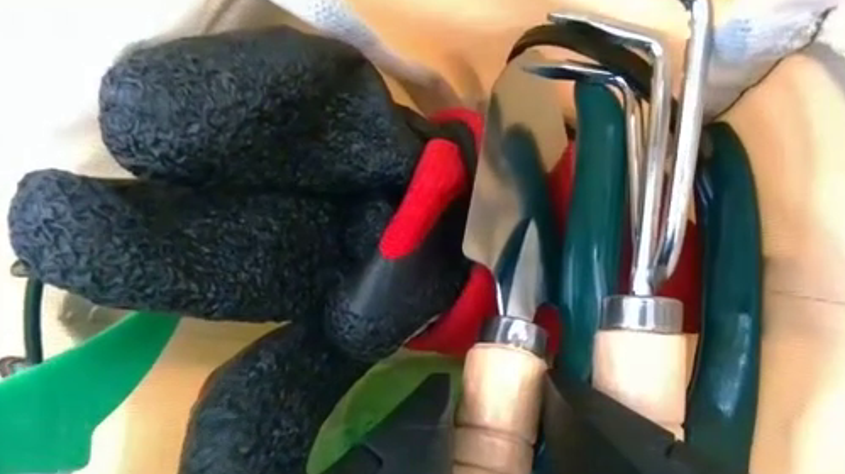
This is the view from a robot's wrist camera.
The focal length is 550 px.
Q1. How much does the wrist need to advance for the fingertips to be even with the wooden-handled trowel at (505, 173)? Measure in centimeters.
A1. It's 1.0 cm.

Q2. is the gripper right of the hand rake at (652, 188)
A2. no

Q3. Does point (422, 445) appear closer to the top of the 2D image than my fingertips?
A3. No.

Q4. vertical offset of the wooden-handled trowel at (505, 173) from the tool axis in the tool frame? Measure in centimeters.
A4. Move 4.1 cm up.

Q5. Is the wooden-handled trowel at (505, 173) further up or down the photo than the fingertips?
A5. The wooden-handled trowel at (505, 173) is further up in the photo.

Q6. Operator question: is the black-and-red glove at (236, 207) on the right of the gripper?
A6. no

